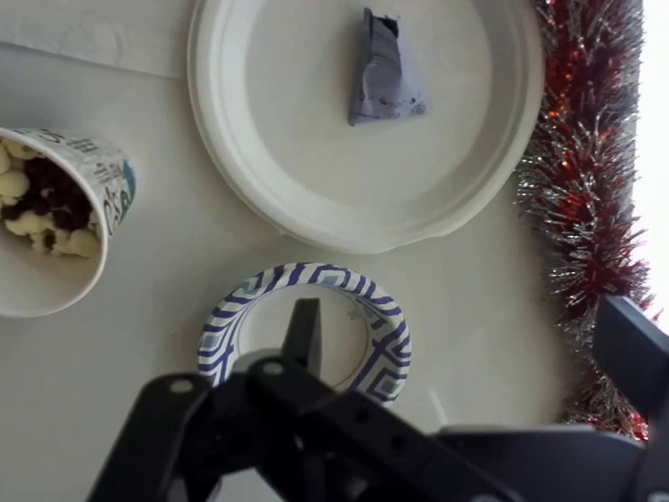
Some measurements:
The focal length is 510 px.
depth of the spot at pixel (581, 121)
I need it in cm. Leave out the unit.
34.0
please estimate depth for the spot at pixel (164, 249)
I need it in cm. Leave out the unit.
35.7
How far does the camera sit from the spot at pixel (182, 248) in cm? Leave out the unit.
35.9
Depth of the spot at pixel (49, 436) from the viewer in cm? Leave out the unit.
39.1
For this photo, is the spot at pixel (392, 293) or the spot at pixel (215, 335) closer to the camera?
spot at pixel (215, 335)
